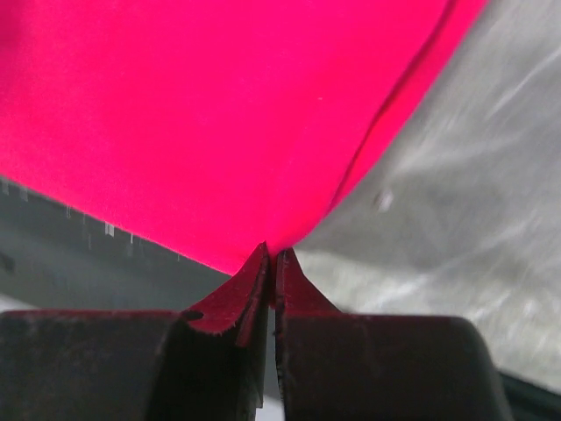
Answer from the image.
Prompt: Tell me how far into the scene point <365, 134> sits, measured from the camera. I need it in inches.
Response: 4.9 in

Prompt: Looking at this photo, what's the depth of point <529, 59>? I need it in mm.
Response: 107 mm

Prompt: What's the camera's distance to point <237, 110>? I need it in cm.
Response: 13.2 cm

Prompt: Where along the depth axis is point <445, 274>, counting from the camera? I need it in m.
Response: 0.161 m

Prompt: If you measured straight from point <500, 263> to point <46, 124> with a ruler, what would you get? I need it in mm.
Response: 213 mm

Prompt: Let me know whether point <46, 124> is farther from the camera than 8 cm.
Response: yes

